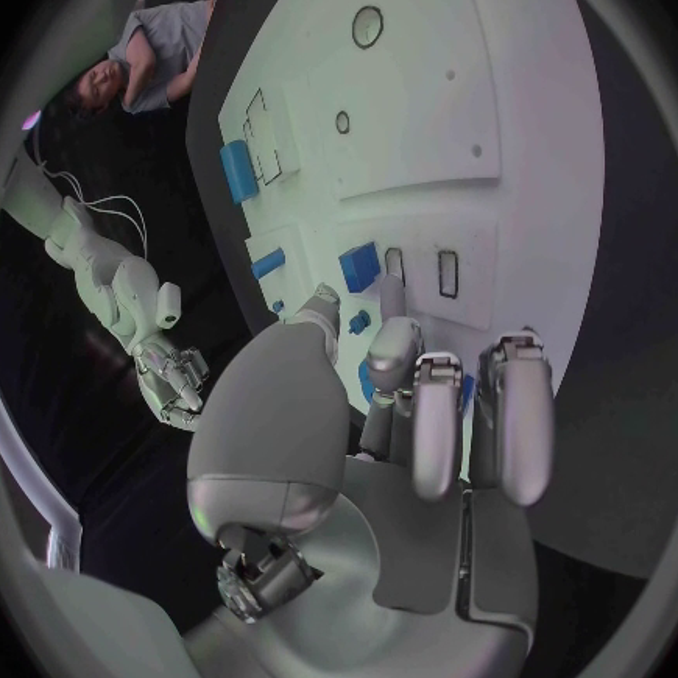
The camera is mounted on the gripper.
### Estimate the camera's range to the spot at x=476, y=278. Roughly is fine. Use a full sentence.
The spot at x=476, y=278 appears at a camera distance of 4 inches.

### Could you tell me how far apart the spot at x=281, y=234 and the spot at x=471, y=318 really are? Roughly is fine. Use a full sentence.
The spot at x=281, y=234 and the spot at x=471, y=318 sit about 8 inches from each other.

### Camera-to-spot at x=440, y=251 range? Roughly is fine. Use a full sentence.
The z-distance from the camera to the spot at x=440, y=251 is 4 inches.

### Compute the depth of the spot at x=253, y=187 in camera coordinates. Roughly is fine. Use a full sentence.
The camera sees the spot at x=253, y=187 at a depth of 8 inches.

